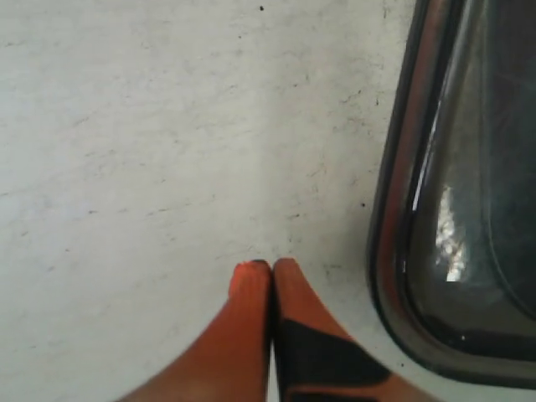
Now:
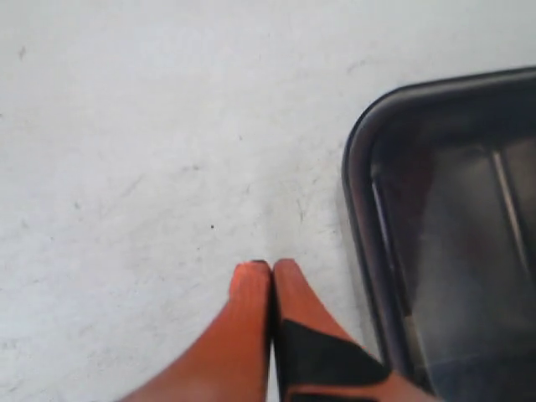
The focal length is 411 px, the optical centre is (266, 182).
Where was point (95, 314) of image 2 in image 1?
[92, 105]
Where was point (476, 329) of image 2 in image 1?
out of view
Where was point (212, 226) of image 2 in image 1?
[259, 11]
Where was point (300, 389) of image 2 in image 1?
on the gripper
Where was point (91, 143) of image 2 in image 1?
out of view
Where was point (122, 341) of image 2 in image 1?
[129, 145]
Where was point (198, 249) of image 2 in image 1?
[236, 40]
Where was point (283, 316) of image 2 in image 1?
on the gripper
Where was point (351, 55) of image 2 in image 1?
out of view
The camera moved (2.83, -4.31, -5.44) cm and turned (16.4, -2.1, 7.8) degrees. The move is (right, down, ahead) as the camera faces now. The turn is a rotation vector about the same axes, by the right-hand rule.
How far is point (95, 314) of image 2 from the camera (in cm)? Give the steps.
Same point in image 1: (92, 105)
Lens distortion: small
Corrected for the turn = (92, 105) rotated by (-16.4, 2.1, -7.8) degrees = (110, 246)
Shift in y = 246 − 314 = -68 px
Pixels from centre = 246 − 182 = 64 px
Depth = (focal length × move down − pixels from centre × move ahead) / shift = (411 × (-4.31) − 64 × (-5.44)) / (-68) = (-1771.41 − (-348.16)) / (-68) = -1423.25 / (-68) = 20.9 cm
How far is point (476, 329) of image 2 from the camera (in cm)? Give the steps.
Same point in image 1: out of view, so can't triangulate
Depth by eye ≈ 23.2 cm
